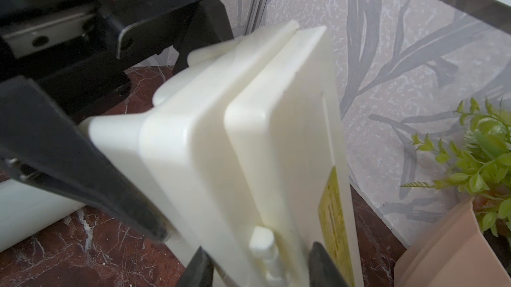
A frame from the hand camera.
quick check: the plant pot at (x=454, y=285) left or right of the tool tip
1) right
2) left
1
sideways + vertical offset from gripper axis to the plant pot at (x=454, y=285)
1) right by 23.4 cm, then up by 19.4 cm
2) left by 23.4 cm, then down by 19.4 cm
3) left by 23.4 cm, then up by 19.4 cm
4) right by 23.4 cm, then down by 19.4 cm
4
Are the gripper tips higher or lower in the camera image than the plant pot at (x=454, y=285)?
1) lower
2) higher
2
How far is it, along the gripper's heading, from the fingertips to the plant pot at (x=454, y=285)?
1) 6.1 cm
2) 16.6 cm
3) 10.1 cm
3
